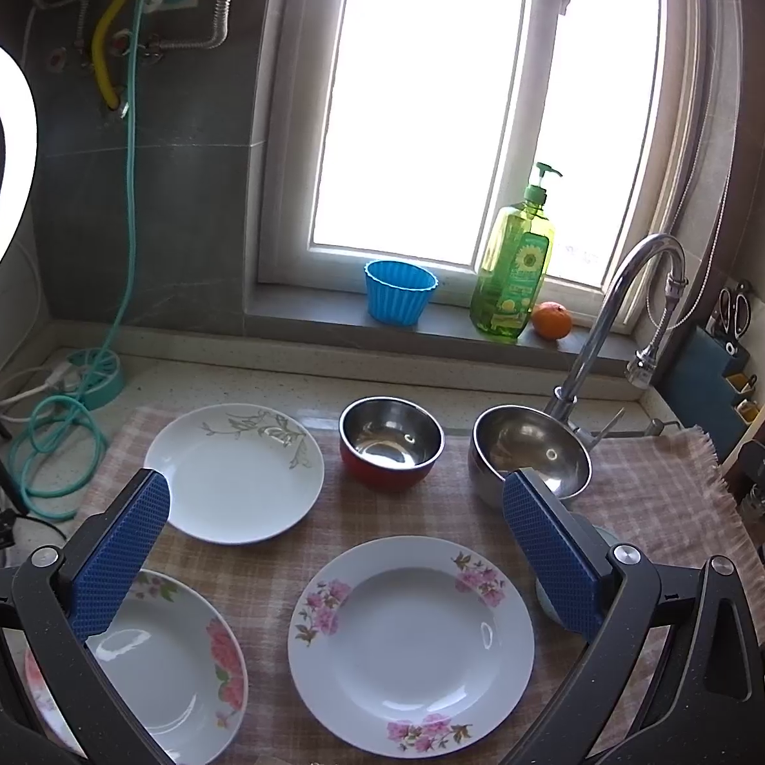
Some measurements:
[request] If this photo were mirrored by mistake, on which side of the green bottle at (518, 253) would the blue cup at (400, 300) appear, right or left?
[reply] right
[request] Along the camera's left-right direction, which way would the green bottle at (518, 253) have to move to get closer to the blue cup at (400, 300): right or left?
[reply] left
